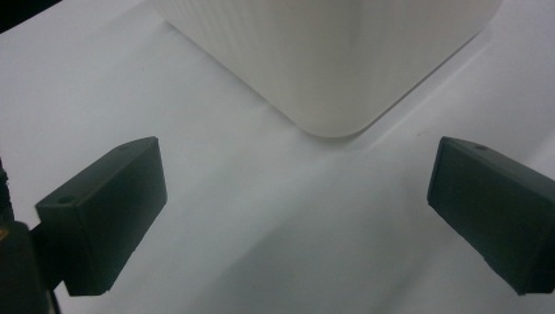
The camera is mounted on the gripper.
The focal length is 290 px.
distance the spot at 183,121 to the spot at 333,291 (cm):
12.9
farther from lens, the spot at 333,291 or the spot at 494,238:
spot at 333,291
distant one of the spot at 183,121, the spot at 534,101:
spot at 183,121
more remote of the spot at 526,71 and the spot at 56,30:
spot at 56,30
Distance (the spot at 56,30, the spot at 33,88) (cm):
9.2
